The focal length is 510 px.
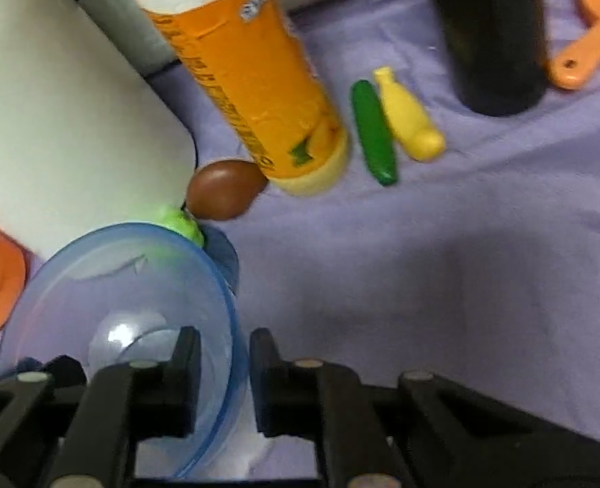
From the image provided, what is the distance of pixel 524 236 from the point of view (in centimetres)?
23.4

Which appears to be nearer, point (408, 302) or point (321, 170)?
point (408, 302)

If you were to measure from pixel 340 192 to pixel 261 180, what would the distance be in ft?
0.167

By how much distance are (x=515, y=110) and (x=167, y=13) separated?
0.636 feet

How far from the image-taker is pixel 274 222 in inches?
11.56

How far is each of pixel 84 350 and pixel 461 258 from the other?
17.7 cm

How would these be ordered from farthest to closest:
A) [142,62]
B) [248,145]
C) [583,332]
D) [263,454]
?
1. [142,62]
2. [248,145]
3. [263,454]
4. [583,332]

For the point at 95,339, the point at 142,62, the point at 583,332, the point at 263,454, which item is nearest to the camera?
the point at 95,339

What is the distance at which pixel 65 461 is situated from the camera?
59 mm

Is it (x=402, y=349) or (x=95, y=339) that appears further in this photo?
(x=402, y=349)

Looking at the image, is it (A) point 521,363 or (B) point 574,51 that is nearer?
(A) point 521,363

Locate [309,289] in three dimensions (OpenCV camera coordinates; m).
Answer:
(0.005, 0.024, 0.267)

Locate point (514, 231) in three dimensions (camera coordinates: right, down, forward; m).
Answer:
(0.108, -0.005, 0.237)

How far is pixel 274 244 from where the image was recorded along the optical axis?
0.287 meters

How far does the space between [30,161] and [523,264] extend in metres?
0.259

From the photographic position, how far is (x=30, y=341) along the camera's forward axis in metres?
0.169

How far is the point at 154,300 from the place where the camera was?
0.587ft

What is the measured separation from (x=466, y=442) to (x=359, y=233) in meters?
0.205

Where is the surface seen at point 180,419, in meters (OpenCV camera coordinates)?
(-0.023, 0.035, 0.093)

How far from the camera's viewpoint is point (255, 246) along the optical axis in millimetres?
292

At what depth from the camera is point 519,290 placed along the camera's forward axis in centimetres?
22.4

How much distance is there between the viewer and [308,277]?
0.270 m

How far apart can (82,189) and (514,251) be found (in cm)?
23.7
